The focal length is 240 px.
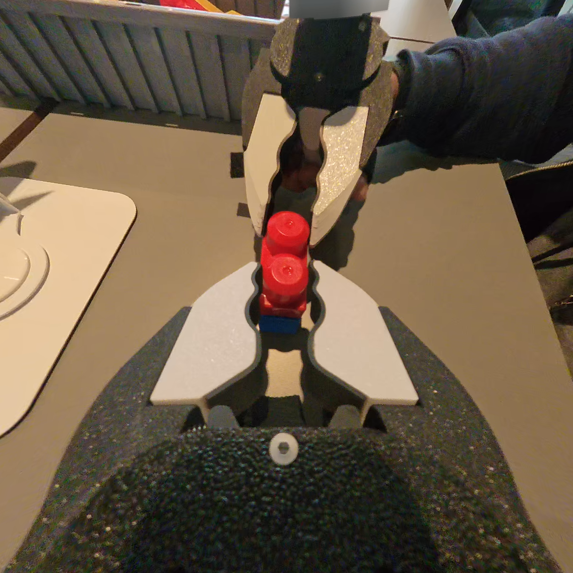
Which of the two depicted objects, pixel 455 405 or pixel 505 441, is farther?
pixel 505 441

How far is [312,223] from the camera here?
15.4 cm

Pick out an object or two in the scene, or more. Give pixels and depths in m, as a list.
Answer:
- red two-stud plastic block [284, 263]: 0.137 m

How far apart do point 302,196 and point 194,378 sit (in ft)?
0.79

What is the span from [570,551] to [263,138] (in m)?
0.33

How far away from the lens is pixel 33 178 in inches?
10.23

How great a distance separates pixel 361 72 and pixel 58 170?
322mm

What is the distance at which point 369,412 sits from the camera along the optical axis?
0.06 m

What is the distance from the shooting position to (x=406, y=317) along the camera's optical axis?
214 mm

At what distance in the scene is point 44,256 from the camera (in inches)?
8.34

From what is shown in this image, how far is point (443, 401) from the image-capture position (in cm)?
6.4

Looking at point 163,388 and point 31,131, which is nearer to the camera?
point 163,388

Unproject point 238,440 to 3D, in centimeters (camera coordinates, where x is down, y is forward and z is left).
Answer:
(3.3, 5.1, 1.0)

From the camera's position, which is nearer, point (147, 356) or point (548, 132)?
point (147, 356)

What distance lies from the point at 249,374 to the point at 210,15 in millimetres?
319

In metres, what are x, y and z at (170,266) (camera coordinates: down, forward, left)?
(-0.019, 0.223, 0.108)

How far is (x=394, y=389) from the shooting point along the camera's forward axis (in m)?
0.07

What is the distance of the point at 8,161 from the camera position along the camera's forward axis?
26.9 centimetres
